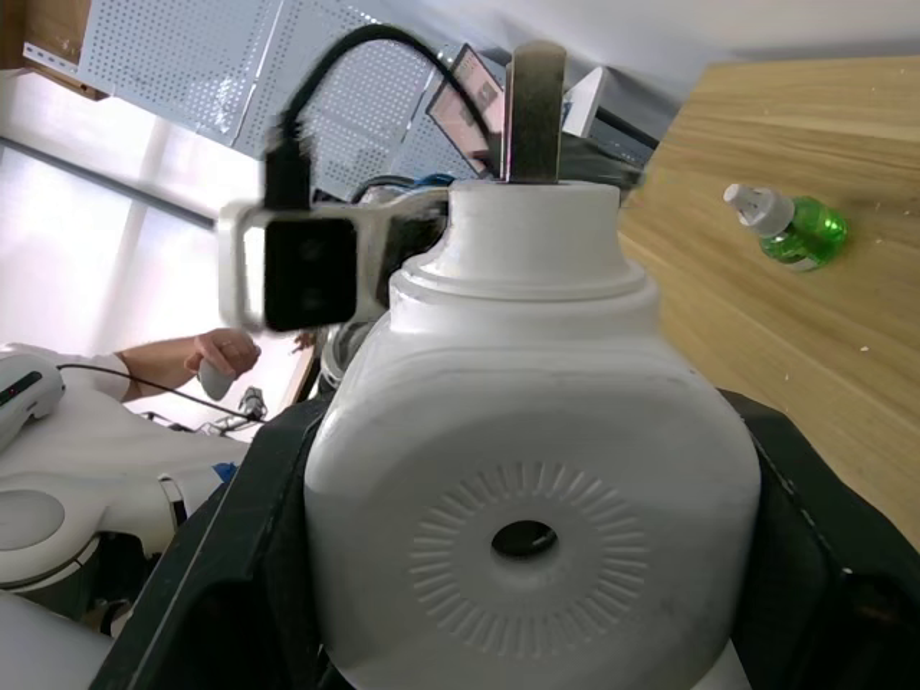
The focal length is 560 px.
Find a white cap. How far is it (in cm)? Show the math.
Location: (768, 212)
Edge pixels: (728, 186), (787, 225)
Span in the image = sqrt((787 - 728)^2 + (225 - 186)^2) = 71 px
Actual span: about 4.7 cm
Depth = focal length * actual span / span in the image = 560 * 4.7 / 71 = 37.1 cm
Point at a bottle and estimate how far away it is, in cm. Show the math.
Location: (802, 233)
Edge pixels: (727, 192), (836, 252)
Span in the image = sqrt((836 - 727)^2 + (252 - 192)^2) = 124 px
Actual span: about 8.5 cm
Depth = focal length * actual span / span in the image = 560 * 8.5 / 124 = 38.4 cm
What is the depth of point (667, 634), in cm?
7.3
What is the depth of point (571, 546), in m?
0.070
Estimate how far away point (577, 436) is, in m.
0.065
